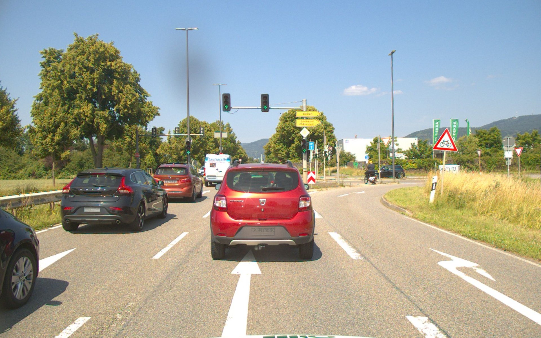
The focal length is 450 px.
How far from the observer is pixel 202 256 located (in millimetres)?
7843

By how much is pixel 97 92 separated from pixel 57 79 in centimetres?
556

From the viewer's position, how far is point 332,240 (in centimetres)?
930

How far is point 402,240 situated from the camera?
942 centimetres

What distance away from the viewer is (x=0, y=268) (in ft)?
14.7

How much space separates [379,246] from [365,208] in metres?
8.02

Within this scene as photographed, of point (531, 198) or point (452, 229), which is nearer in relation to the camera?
point (452, 229)

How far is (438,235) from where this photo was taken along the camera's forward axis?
10.1 metres

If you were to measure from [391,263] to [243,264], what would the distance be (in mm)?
2376

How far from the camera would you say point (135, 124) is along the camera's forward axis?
57.7 metres

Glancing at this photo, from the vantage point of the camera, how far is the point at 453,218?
41.4 ft

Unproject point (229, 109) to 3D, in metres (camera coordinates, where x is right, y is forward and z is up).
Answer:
(-3.67, 36.88, 4.37)

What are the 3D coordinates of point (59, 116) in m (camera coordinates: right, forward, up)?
(-21.60, 45.57, 4.75)

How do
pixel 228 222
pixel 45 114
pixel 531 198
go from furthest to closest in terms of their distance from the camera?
pixel 45 114 > pixel 531 198 > pixel 228 222

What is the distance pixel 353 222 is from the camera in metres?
12.4

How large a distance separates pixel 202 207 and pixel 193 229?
564 cm

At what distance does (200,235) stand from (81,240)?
2462mm

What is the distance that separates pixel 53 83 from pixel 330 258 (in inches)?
2043

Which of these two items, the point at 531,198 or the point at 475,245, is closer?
the point at 475,245

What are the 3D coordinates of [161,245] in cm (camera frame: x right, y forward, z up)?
(-218, 873, -144)

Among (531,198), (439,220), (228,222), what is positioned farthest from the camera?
(531,198)

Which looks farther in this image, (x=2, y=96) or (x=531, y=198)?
(x=2, y=96)

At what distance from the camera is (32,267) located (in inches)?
198
